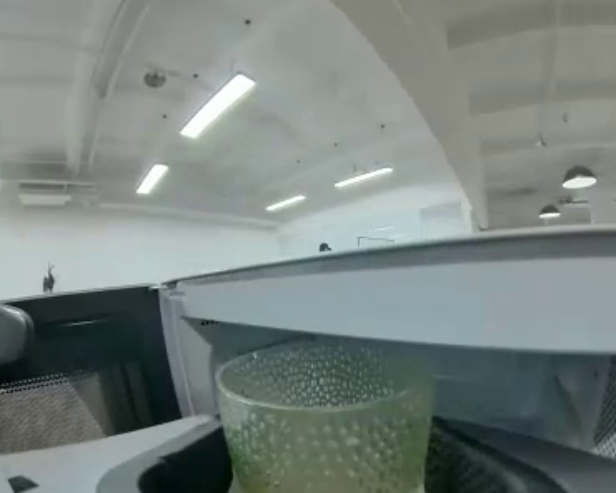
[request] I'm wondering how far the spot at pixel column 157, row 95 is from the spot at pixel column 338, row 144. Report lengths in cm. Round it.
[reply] 376 cm.
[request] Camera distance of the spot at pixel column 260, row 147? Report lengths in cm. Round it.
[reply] 564 cm.
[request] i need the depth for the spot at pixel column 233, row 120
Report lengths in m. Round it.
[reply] 4.54 m.
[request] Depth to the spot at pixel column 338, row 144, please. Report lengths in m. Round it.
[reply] 5.73 m.
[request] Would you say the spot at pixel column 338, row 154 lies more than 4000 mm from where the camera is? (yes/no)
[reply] Yes.
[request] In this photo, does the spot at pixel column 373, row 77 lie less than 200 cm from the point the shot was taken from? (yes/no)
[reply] No.
